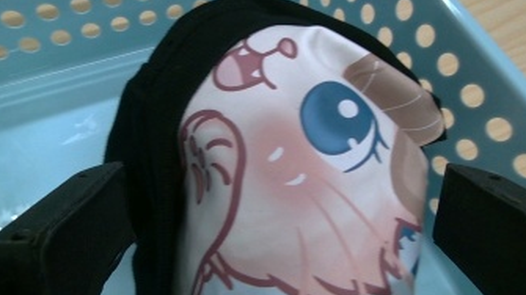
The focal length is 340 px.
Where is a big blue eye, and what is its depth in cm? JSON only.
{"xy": [339, 121], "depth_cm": 8.9}
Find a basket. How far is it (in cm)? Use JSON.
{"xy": [36, 46], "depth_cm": 16.9}
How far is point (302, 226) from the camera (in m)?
0.08
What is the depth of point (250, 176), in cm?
8.3
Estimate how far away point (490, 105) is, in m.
0.12
